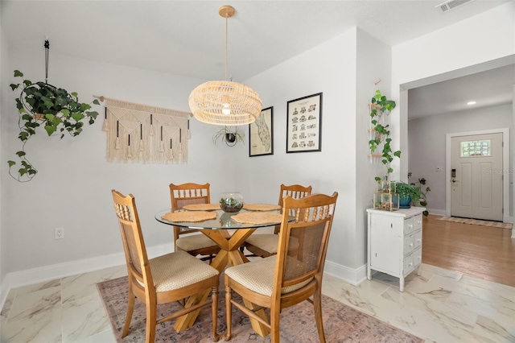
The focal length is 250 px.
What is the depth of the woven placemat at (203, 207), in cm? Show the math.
Endpoints: (182, 207), (220, 207)
Actual span ≈ 35.1 cm
Span in pixels = 220 − 182 = 38 px
Distance from the camera = focal length × actual span ÷ span in pixels = 250 × 35.1 ÷ 38 = 230.9 cm
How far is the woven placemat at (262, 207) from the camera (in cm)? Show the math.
Endpoints: (242, 207), (281, 207)
Actual span ≈ 35.8 cm
Span in pixels = 281 − 242 = 39 px
Distance from the camera = focal length × actual span ÷ span in pixels = 250 × 35.8 ÷ 39 = 229.5 cm
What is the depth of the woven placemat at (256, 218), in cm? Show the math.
Endpoints: (230, 217), (282, 217)
Actual span ≈ 37.3 cm
Span in pixels = 282 − 230 = 52 px
Distance from the camera = focal length × actual span ÷ span in pixels = 250 × 37.3 ÷ 52 = 179.3 cm
